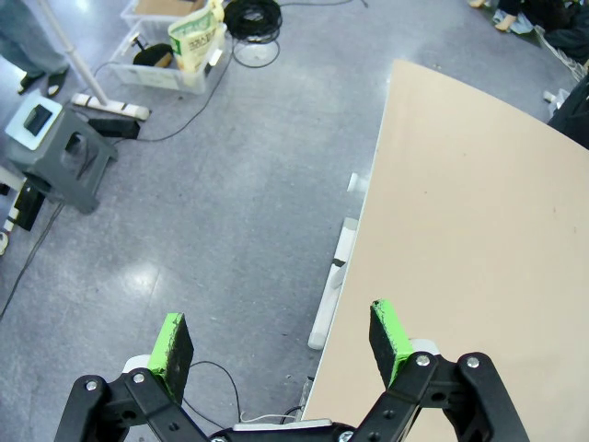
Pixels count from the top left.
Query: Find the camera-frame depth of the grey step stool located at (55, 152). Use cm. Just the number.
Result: 109.7
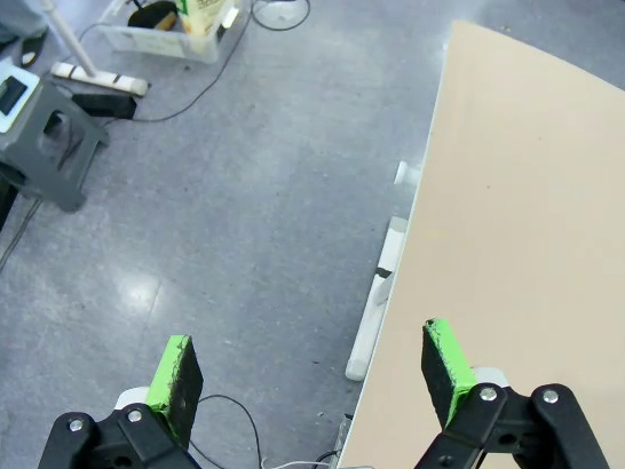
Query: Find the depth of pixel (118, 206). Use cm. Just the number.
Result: 145.1
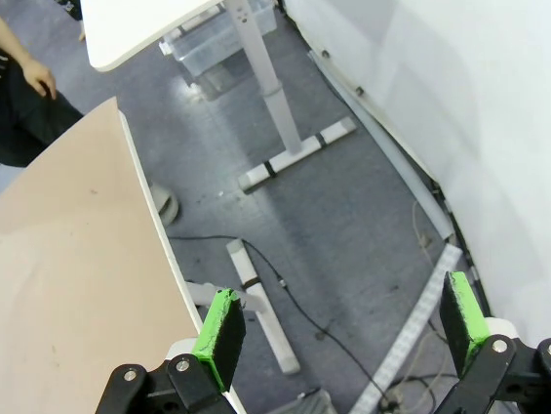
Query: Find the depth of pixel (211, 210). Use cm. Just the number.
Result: 140.3
